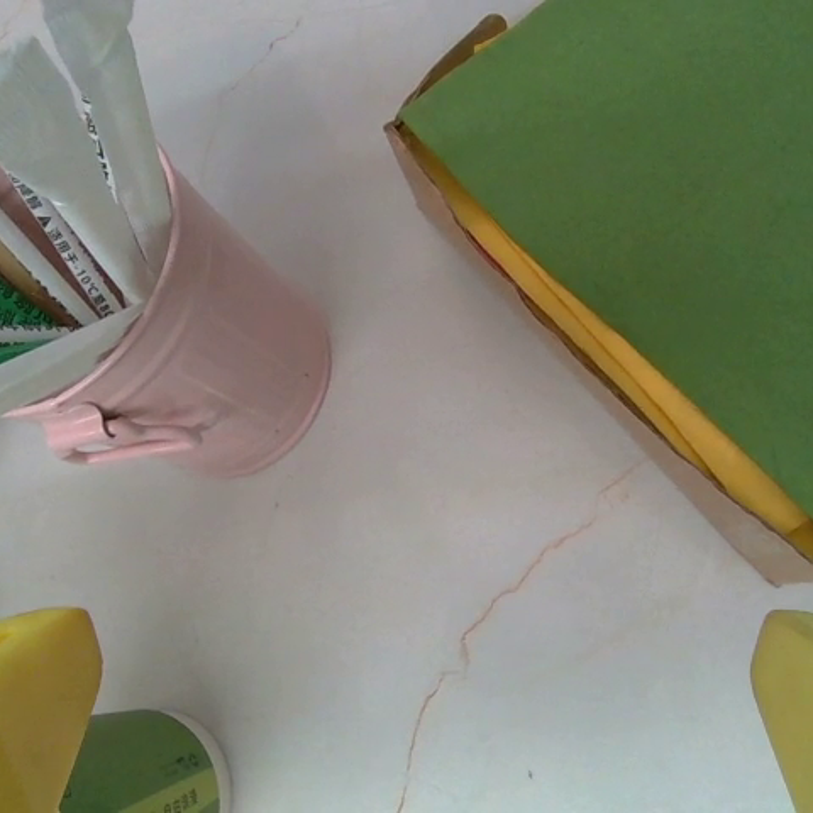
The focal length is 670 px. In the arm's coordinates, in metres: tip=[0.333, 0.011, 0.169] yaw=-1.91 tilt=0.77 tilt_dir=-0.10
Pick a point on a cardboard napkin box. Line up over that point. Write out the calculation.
Cardboard napkin box: at (693, 221)
Going straight down, the gripper lands at: (522, 615)
Offset right in the picture ~ 0.062 m
Offset up in the picture ~ 0.121 m
Picture right, in the arm's axes = (cos(yaw), sin(yaw)) = (cos(-1.91), sin(-1.91)) = (-0.333, -0.943)
Picture up, in the arm's axes = (-sin(yaw), cos(yaw)) = (0.943, -0.333)
Move = offset right * picture right + offset up * picture up = 0.062 * (-0.333, -0.943) + 0.121 * (0.943, -0.333) = (0.093, -0.099) m
New position = tip + move = (0.333, 0.011) + (0.093, -0.099) = (0.426, -0.088) m
Length of the move = sqrt(0.093**2 + (-0.099)**2) = 0.136 m
Already lined up (within 0.02 m)? 0.136 >= 0.02, so no
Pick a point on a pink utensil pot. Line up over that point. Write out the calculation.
Pink utensil pot: at (200, 356)
Going straight down, the gripper lands at: (522, 615)
Offset right in the picture ~ -0.085 m
Offset up in the picture ~ 0.076 m
Picture right, in the arm's axes = (cos(yaw), sin(yaw)) = (cos(-1.91), sin(-1.91)) = (-0.333, -0.943)
Picture up, in the arm's axes = (-sin(yaw), cos(yaw)) = (0.943, -0.333)
Move = offset right * picture right + offset up * picture up = -0.085 * (-0.333, -0.943) + 0.076 * (0.943, -0.333) = (0.100, 0.055) m
New position = tip + move = (0.333, 0.011) + (0.100, 0.055) = (0.433, 0.066) m
Length of the move = sqrt(0.100**2 + 0.055**2) = 0.114 m
Already lined up (within 0.02 m)? 0.114 >= 0.02, so no
